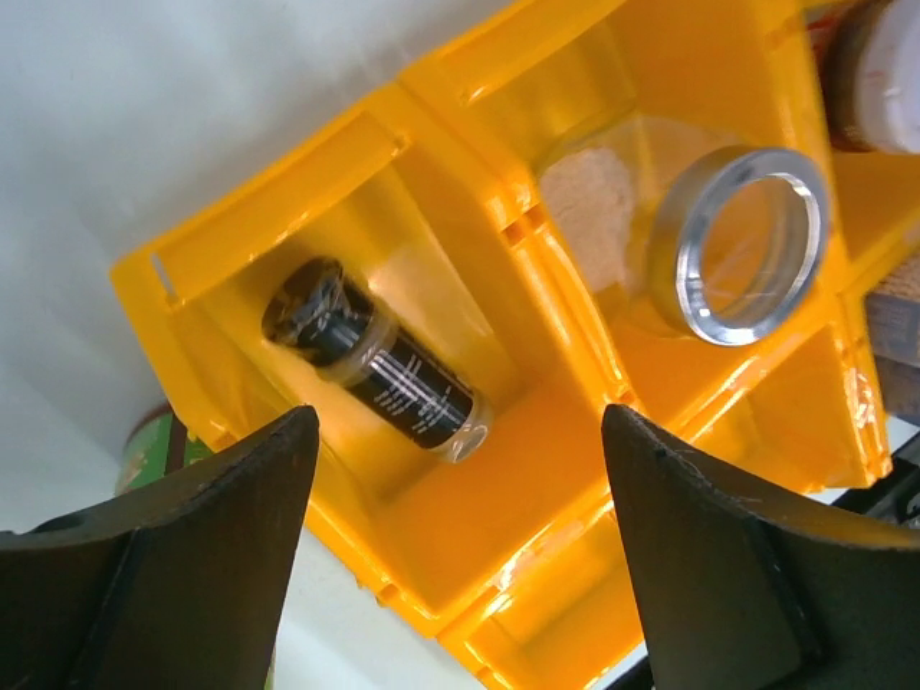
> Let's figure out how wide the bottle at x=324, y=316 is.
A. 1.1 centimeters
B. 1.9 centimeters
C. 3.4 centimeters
C. 3.4 centimeters
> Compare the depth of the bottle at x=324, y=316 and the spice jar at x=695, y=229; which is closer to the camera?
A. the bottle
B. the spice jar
B. the spice jar
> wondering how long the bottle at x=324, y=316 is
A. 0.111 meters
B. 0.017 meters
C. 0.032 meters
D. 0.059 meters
A. 0.111 meters
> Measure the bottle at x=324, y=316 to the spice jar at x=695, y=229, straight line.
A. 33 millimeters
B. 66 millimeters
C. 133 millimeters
C. 133 millimeters
